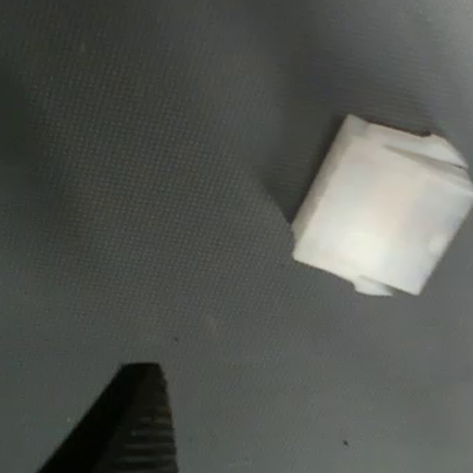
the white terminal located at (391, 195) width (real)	0.025 meters.
